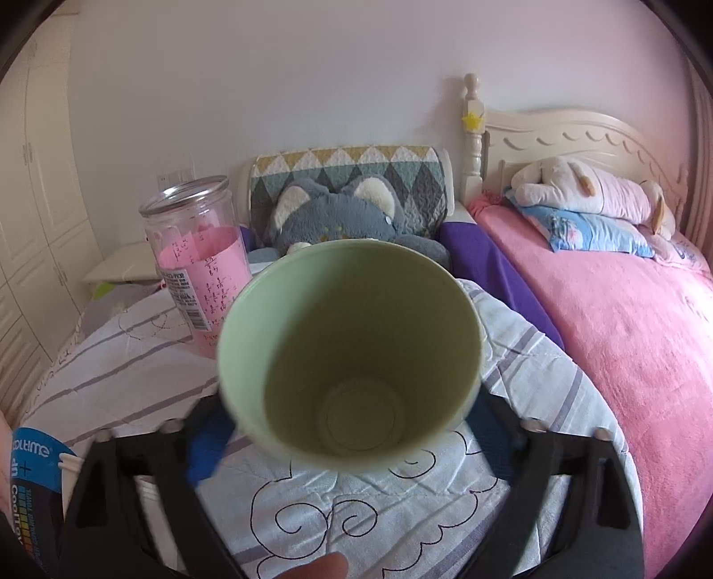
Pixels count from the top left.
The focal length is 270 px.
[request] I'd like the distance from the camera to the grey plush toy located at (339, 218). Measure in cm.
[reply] Along the camera's viewing axis, the grey plush toy located at (339, 218) is 75.4cm out.
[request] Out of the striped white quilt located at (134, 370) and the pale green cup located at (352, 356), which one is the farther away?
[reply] Between the striped white quilt located at (134, 370) and the pale green cup located at (352, 356), the more distant from the lens is the striped white quilt.
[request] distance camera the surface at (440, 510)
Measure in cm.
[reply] The camera sees the surface at (440, 510) at a depth of 10.2cm.
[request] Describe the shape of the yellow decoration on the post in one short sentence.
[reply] The yellow decoration is shaped like a star.
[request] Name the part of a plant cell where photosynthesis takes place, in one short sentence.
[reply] Photosynthesis takes place in the chloroplasts.
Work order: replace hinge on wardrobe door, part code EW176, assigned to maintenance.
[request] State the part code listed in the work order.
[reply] Part code EW176
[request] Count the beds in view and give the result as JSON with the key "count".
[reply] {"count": 1}
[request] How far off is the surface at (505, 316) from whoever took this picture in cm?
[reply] Looking through the camera, the surface at (505, 316) is about 22.2cm away.
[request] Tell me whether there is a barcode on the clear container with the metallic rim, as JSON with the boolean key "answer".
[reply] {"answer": true}
